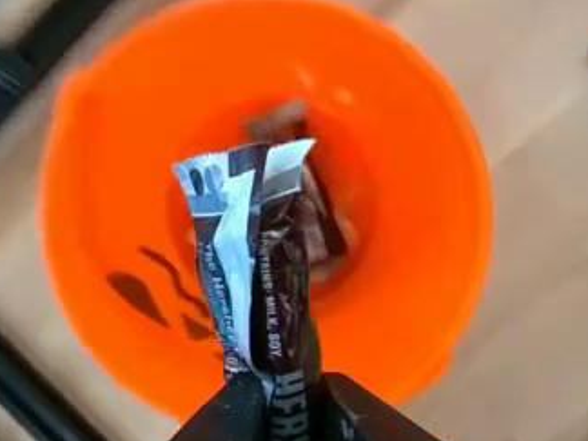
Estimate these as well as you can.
If the hand keeps moving straight where it points, how far until the fingertips are level with the round orange plastic cup at (240, 51)? (Unit: cm)
Answer: 12.8 cm
Give the horizontal offset in the image from the fingertips to the round orange plastic cup at (240, 51). (Unit: cm)
Answer: Left: 1.1 cm
How big a vertical shift, in the gripper's own frame, aims the gripper at the round orange plastic cup at (240, 51)? (Unit: cm)
Answer: Up: 6.7 cm
